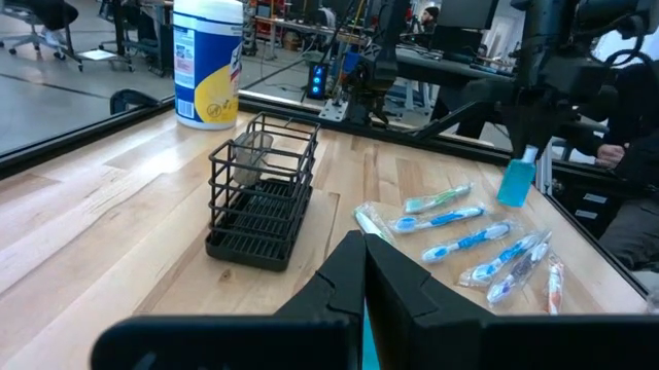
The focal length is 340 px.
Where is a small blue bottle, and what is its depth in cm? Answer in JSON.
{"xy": [520, 171], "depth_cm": 47.7}
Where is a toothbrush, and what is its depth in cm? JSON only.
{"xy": [408, 224], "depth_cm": 42.6}
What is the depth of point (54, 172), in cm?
41.3
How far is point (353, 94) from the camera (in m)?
0.711
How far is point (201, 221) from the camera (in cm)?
37.4
